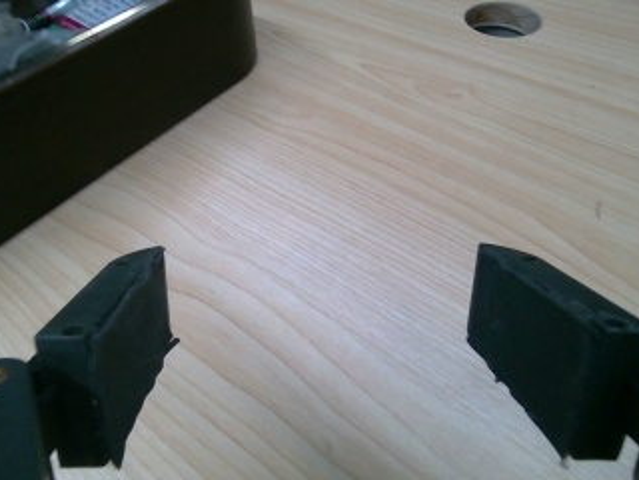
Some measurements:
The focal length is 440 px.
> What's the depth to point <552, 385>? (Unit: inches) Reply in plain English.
From the viewpoint of this photo, point <552, 385> is 3.0 inches away.
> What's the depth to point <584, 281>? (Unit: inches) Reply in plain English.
From the viewpoint of this photo, point <584, 281> is 7.2 inches away.
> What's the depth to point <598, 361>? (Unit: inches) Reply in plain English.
From the viewpoint of this photo, point <598, 361> is 2.7 inches away.
